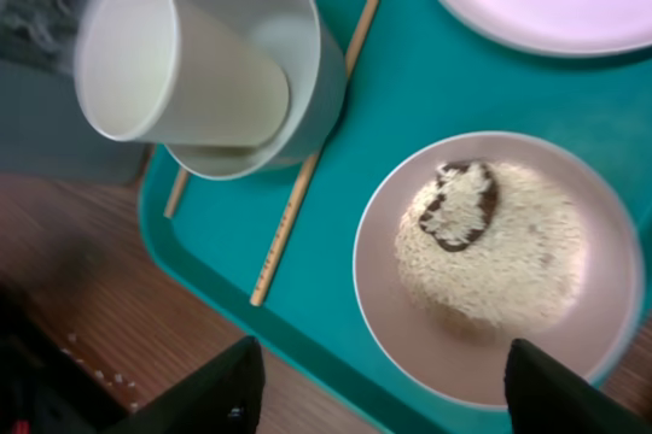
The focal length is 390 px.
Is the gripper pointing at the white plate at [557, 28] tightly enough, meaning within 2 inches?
No.
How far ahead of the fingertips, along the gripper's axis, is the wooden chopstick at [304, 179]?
6.3 inches.
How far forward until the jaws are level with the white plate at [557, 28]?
5.6 inches.
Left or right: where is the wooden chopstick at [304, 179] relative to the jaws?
Left.
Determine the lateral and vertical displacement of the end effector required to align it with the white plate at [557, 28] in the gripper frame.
Right 3.3 inches, up 3.0 inches.
